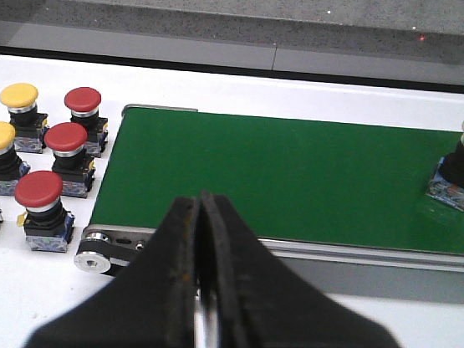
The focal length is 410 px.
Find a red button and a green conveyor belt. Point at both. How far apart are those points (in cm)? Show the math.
Red button: at (39, 188), depth ≈ 34.0 cm
Green conveyor belt: at (312, 181), depth ≈ 36.6 cm
Gap across the image ≈ 23.2 cm
Depth gap = 36.6 - 34.0 = 2.6 cm
Distance = sqrt(gap across the image^2 + depth gap^2) = sqrt(23.2^2 + 2.6^2) = 23.3 cm
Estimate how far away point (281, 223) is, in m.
0.330
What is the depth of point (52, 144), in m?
0.380
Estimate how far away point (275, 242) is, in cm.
31.9
